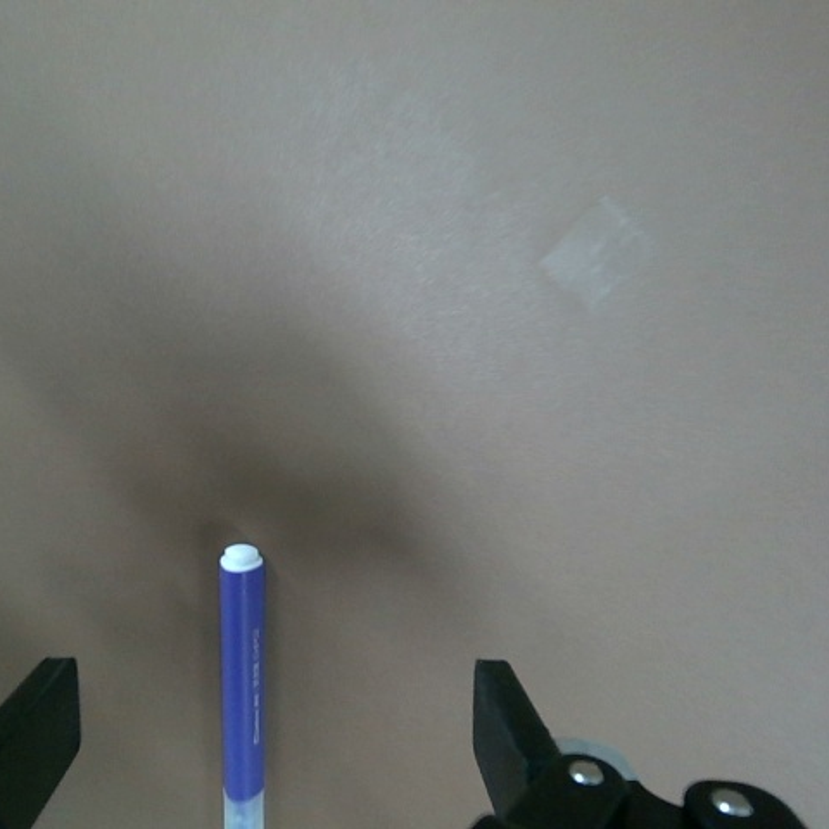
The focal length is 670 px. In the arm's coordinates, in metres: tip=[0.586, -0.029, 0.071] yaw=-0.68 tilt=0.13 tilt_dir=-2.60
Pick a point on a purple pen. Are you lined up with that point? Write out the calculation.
Purple pen: pixel (239, 565)
Going straight down, the gripper lands at: (300, 549)
Error right in the picture ≈ -0.021 m
Error up in the picture ≈ -0.004 m
Picture right, in the arm's axes = (cos(yaw), sin(yaw)) = (cos(-0.68), sin(-0.68)) = (0.778, -0.629)
Picture up, in the arm's axes = (-sin(yaw), cos(yaw)) = (0.629, 0.778)
Move = error right * picture right + error up * picture up = -0.021 * (0.778, -0.629) + (-0.004) * (0.629, 0.778) = (-0.019, 0.010) m
Goal = tip + move = (0.586, -0.029) + (-0.019, 0.010) = (0.567, -0.019) m
Distance to move = sqrt((-0.019)^2 + 0.010^2) = 0.021 m
Lined up (within 0.02 m)? 0.021 >= 0.02, so no
